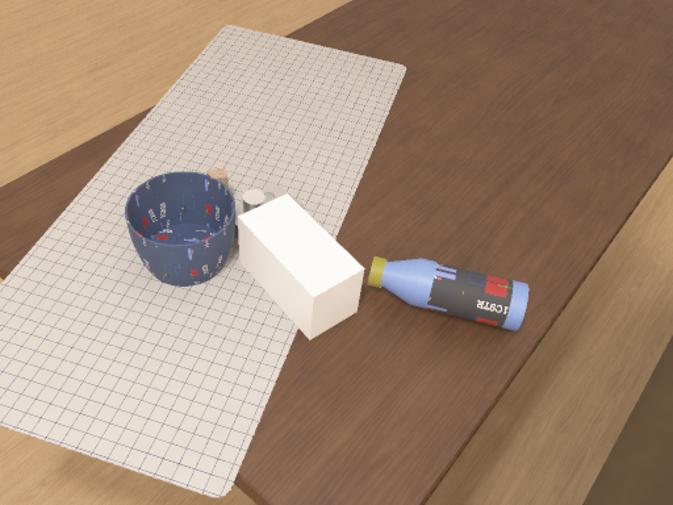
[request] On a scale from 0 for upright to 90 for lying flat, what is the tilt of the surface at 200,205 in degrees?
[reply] 10 degrees
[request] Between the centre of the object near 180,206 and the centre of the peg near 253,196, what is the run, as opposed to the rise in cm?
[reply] 8.5 centimetres
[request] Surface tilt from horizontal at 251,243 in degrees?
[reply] 90 degrees
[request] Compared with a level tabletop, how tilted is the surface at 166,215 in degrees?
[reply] 77 degrees
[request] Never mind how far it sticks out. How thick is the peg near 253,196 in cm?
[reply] 2.4 centimetres
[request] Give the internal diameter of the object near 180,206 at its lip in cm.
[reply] 10.0 centimetres
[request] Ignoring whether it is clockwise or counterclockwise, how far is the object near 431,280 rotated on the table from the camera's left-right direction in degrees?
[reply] 14 degrees
